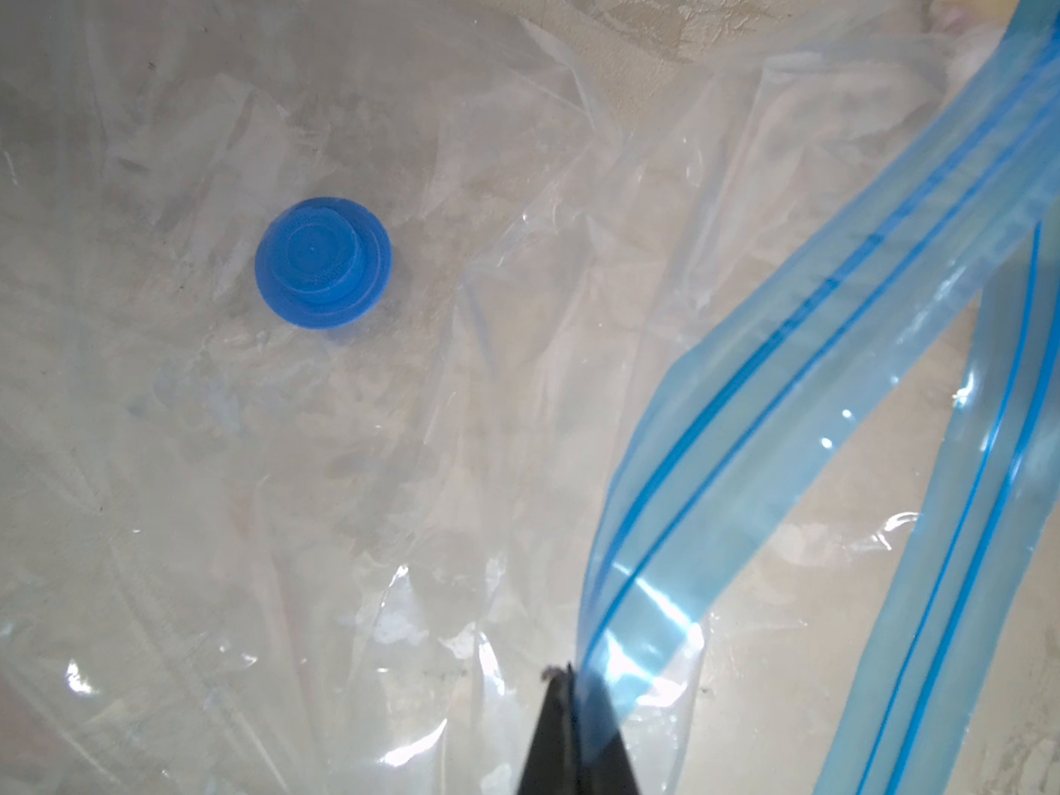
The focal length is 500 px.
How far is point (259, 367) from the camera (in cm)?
21.3
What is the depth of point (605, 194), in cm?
25.0
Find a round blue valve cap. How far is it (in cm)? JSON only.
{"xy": [325, 251], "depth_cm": 20.9}
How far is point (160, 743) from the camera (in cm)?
20.7
